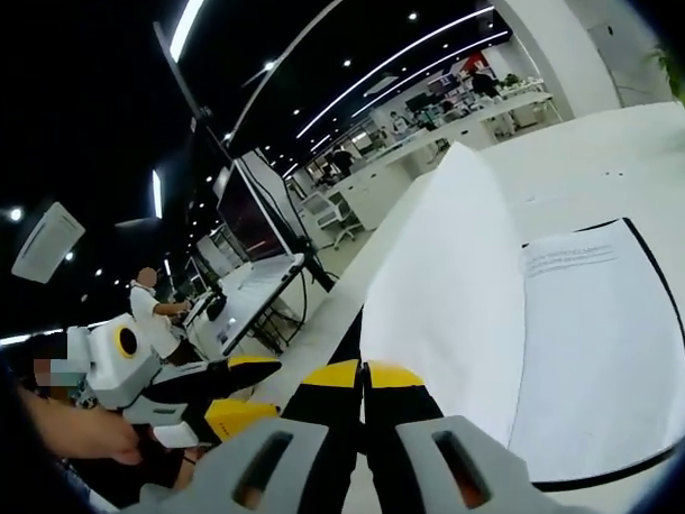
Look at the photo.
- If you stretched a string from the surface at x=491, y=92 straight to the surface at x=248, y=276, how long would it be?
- I'd say 4540 millimeters.
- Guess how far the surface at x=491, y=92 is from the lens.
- Depth: 2738 millimeters.
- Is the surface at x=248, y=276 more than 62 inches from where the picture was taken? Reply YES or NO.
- NO.
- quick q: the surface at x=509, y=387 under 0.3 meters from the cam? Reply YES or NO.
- YES.
